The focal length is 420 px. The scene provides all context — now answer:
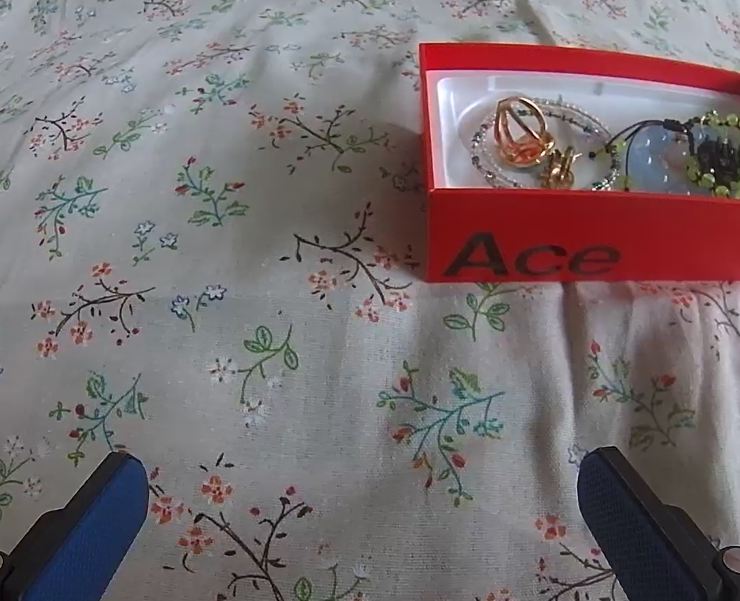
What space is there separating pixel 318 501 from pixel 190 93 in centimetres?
24.5

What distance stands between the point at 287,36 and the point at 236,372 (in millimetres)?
253

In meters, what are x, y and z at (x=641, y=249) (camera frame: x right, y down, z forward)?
(0.109, -0.020, 0.182)

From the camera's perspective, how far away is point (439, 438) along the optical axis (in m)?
0.173

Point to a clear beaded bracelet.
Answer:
[578,115]

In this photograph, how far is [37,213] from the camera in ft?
0.764

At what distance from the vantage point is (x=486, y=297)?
205mm

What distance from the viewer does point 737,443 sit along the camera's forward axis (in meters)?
0.154

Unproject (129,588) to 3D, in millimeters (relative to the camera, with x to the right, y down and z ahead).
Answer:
(-84, 101, 141)

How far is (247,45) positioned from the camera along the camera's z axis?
0.311 meters

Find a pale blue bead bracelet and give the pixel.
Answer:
[649, 159]

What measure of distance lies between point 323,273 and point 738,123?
20.5 cm

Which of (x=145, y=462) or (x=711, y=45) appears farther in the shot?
(x=711, y=45)

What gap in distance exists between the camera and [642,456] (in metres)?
0.165

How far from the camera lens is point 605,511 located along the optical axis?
93 mm

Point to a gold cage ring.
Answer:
(519,132)

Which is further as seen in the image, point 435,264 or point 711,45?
point 711,45

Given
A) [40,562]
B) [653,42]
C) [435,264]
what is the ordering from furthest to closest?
[653,42], [435,264], [40,562]

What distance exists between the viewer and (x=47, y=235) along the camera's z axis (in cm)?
22.5

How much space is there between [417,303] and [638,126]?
0.411 feet
